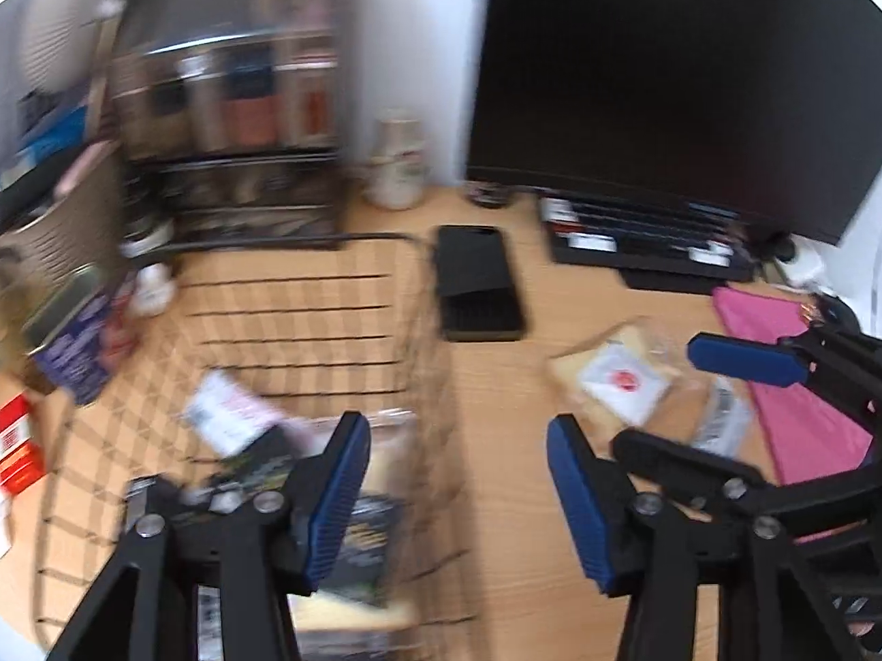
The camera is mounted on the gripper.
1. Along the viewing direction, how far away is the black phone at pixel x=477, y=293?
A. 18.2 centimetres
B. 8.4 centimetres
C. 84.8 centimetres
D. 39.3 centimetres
D.
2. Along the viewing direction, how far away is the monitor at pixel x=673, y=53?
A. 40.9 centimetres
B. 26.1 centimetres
B.
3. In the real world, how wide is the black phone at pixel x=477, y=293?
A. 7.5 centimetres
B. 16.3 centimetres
A.
